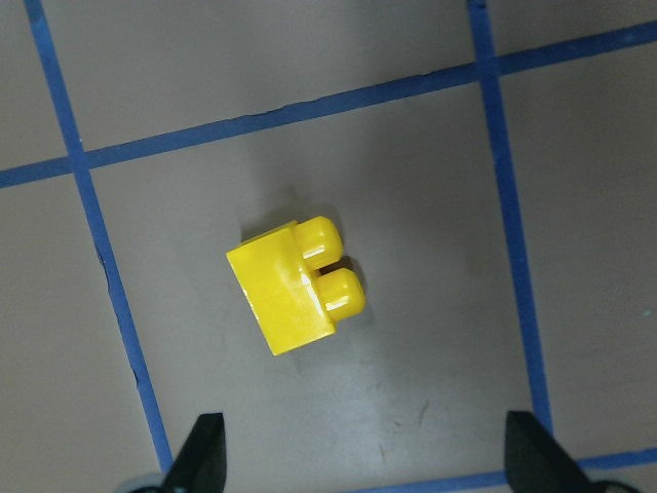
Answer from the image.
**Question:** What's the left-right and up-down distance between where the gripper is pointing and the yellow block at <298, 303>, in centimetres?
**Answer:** Left: 3.1 centimeters, up: 1.8 centimeters.

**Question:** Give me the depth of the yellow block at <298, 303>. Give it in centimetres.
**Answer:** 25.1 centimeters.

